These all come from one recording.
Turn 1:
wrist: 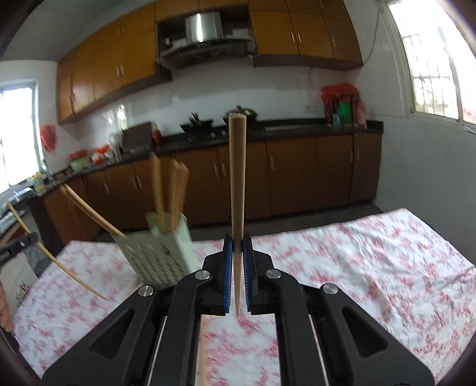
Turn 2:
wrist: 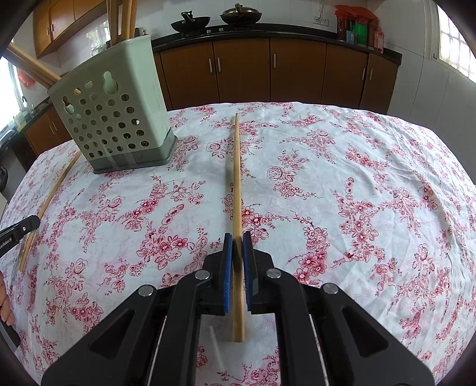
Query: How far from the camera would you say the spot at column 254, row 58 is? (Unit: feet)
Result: The camera is 3.2 ft from the spot at column 254, row 58.
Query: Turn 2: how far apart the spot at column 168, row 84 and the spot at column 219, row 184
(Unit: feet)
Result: Roughly 4.2 ft.
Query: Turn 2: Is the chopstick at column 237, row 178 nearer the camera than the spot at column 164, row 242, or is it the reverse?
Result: Pretty sure it's the spot at column 164, row 242.
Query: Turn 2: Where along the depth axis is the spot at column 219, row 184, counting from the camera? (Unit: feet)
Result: 0.5 ft, roughly.
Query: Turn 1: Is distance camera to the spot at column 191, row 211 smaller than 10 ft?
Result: yes
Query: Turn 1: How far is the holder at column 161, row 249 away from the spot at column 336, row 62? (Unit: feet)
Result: Roughly 6.7 ft.
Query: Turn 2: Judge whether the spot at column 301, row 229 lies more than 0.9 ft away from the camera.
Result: no
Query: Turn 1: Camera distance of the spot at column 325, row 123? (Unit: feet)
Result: About 5.6 ft.
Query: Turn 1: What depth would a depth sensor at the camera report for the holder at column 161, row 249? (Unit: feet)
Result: It's roughly 0.8 ft from the lens.
